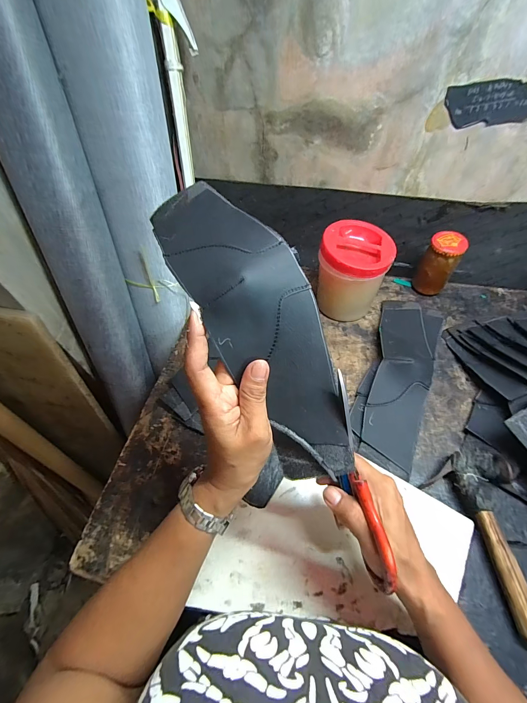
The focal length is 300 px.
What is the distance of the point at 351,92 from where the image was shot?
1.528ft

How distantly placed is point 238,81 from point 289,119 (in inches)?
3.92

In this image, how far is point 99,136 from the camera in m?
0.393

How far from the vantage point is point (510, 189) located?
1.690ft

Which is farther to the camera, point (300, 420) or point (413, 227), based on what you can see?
point (413, 227)

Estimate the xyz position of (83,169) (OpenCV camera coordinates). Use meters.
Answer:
(-0.249, -0.252, 0.411)

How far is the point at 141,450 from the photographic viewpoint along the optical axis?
0.444 metres

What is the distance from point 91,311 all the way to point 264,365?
1.344 feet

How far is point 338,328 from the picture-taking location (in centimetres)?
56.9

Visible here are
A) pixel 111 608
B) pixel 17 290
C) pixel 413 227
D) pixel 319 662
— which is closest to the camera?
pixel 319 662

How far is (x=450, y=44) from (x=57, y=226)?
0.593 meters

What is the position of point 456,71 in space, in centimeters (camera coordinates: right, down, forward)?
(27.3, -39.5, 41.9)

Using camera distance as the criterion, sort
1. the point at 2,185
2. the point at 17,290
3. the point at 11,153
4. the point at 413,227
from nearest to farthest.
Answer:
the point at 11,153
the point at 2,185
the point at 17,290
the point at 413,227

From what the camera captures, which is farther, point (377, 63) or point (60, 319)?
point (60, 319)

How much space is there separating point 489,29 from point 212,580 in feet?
2.497

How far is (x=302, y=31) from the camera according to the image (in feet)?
1.399

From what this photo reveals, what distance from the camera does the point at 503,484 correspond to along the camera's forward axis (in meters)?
0.397

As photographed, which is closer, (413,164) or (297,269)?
(297,269)

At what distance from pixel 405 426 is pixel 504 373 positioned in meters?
0.174

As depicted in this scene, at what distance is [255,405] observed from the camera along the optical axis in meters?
0.229

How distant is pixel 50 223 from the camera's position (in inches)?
16.31

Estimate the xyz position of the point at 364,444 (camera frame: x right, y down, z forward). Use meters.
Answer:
(0.146, 0.135, 0.429)

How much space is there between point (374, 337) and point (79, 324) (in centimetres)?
53.9
